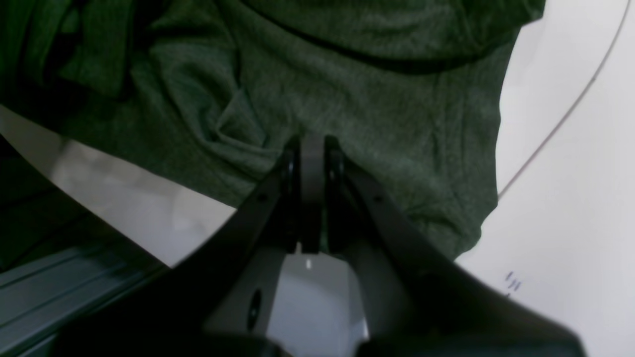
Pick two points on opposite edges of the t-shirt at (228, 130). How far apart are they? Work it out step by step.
Physical size ≈ 26.6 cm
Edge pixels: (52, 130), (498, 130)
Apparent size = 498 - 52 = 446 px
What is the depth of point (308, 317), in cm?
17.3
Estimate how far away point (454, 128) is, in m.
0.142
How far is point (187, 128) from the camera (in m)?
0.151
